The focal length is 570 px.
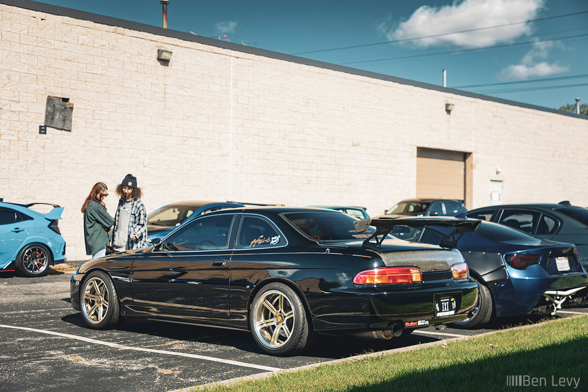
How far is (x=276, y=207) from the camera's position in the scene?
20.9 feet

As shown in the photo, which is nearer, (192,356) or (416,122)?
(192,356)

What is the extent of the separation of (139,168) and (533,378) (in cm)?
1359

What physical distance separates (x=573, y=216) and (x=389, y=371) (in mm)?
5643

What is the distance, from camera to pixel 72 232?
1515 centimetres

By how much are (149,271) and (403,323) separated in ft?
9.76

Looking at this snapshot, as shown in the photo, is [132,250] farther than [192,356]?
Yes

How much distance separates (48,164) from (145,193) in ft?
8.98

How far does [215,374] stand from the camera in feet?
16.0

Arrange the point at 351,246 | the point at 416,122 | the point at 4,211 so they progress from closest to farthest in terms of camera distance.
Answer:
the point at 351,246 → the point at 4,211 → the point at 416,122

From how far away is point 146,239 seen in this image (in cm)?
869

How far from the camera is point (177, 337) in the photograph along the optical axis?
656cm

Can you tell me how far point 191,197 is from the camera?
1728 cm

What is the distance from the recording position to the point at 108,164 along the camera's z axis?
15.6m

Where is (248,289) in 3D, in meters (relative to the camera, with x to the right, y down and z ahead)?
(-0.45, 0.93, 5.71)

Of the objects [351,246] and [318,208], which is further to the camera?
[318,208]

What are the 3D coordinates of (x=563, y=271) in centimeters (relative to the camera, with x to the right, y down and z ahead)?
(333, 93, 703)

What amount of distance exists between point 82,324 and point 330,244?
3.63 metres

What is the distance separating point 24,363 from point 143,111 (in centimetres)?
1190

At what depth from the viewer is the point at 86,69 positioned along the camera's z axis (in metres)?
15.3

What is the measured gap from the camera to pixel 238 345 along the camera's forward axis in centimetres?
616

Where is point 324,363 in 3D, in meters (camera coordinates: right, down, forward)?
(0.27, 1.48, 5.03)

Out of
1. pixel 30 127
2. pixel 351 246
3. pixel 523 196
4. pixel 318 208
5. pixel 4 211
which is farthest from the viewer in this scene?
pixel 523 196
